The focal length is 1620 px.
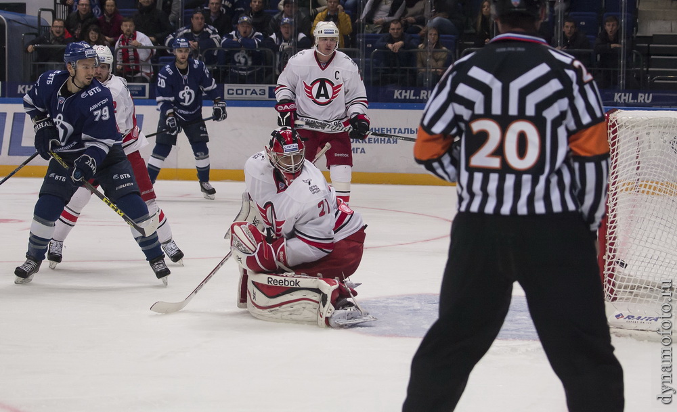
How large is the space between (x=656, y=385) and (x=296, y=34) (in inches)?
523

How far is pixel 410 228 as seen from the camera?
12.4 metres

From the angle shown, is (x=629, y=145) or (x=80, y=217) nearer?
(x=629, y=145)

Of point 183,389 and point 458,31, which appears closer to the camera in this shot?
point 183,389

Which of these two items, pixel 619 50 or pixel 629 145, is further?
pixel 619 50

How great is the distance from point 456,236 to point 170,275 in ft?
18.0

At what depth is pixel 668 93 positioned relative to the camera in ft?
55.7

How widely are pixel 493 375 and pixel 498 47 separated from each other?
2124 millimetres

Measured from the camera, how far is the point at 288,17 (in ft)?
59.1

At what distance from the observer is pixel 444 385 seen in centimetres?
338

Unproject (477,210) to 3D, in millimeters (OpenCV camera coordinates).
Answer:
(281, 10, 3279)

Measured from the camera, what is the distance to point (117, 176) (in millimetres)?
8109

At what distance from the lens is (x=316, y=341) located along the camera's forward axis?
6.04 m

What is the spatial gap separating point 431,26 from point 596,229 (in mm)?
14421

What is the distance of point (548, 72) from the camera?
3.20 m

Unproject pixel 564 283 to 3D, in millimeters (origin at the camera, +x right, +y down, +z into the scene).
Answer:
(439, 150, 3150)

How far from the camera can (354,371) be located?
17.4ft

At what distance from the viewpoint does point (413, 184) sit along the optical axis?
18.3 metres

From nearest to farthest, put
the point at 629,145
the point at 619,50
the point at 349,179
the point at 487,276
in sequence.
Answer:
the point at 487,276 → the point at 629,145 → the point at 349,179 → the point at 619,50

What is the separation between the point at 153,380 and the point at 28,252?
3379mm

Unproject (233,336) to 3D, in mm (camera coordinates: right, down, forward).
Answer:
(-404, 502, 6238)

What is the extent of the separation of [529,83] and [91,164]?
15.5 ft

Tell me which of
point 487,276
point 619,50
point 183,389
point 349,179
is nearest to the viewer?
point 487,276
